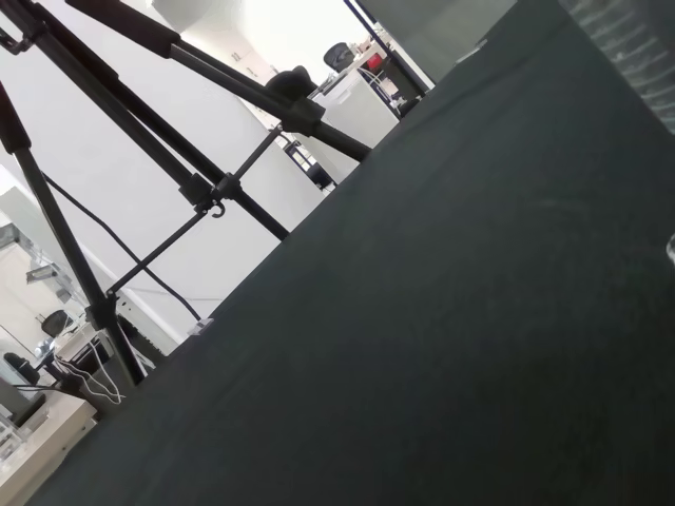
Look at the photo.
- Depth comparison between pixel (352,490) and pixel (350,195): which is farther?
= pixel (350,195)
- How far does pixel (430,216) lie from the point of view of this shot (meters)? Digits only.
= 0.331
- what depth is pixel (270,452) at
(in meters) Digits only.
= 0.237
